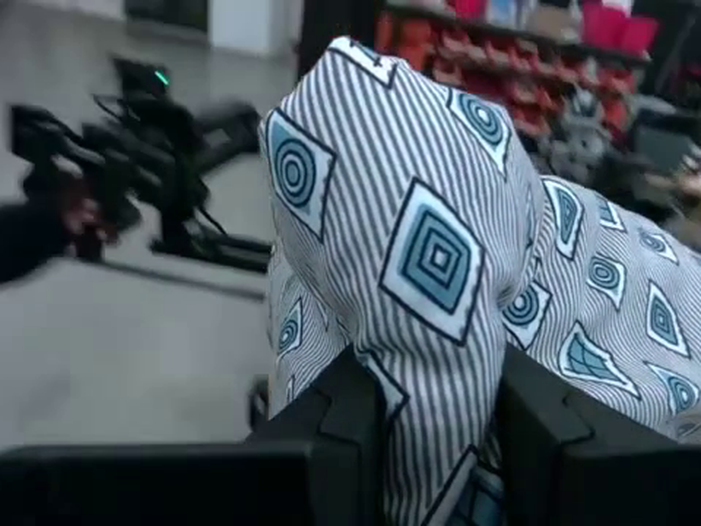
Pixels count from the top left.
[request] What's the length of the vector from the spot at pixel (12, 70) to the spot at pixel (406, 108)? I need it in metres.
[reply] 4.415 m.
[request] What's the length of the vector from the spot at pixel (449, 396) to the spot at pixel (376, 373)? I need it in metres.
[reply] 0.013 m.
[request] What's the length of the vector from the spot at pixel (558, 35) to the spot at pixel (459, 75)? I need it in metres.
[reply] 0.445 m.
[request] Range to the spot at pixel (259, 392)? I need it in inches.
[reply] 20.9 in.
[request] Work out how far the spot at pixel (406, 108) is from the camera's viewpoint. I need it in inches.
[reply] 3.2 in.
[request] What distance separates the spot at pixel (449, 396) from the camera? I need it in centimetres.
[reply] 7.3 cm.
